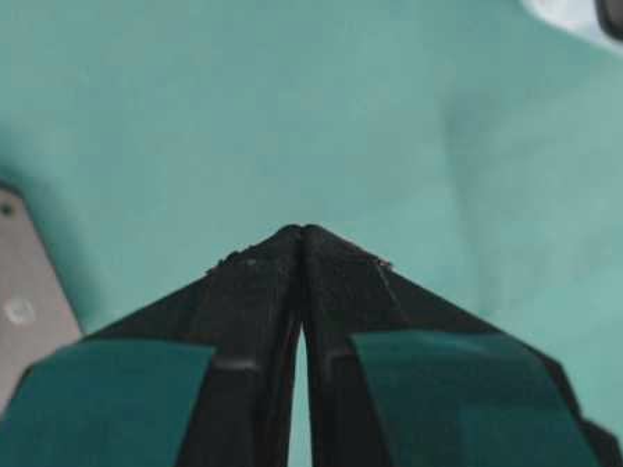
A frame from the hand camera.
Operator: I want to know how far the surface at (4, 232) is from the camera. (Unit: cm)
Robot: The depth of the surface at (4, 232) is 35.9 centimeters.
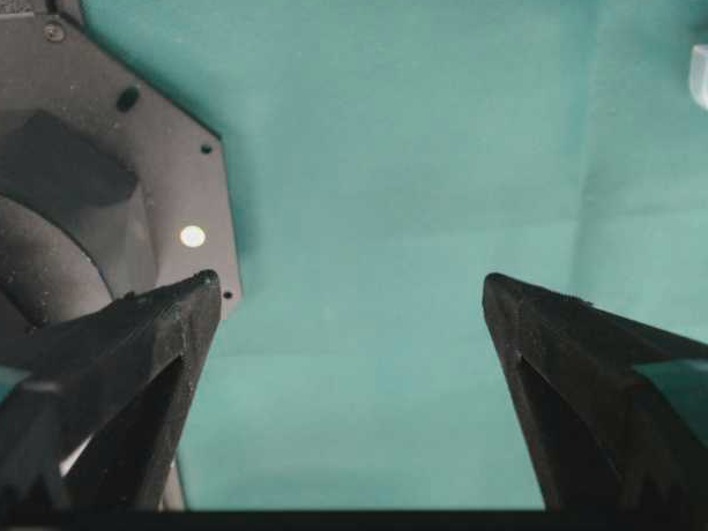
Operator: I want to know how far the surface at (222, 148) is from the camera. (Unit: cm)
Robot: The depth of the surface at (222, 148) is 33.9 centimeters.
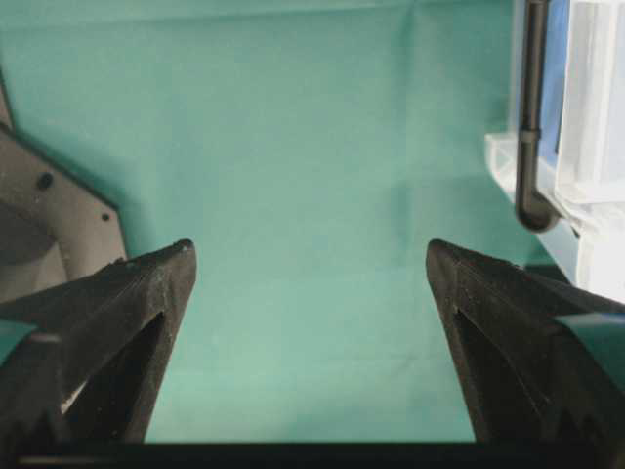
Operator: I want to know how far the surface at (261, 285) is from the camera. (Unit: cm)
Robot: The depth of the surface at (261, 285) is 42.5 centimeters.
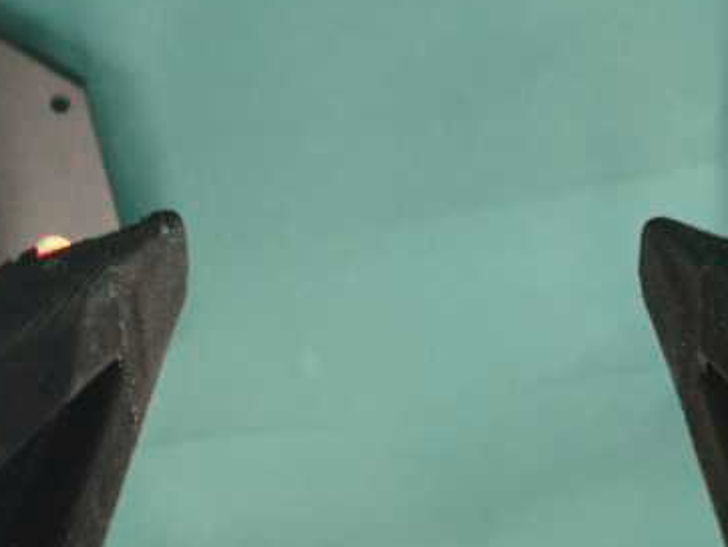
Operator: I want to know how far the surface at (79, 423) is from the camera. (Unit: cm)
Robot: The depth of the surface at (79, 423) is 14.1 centimeters.
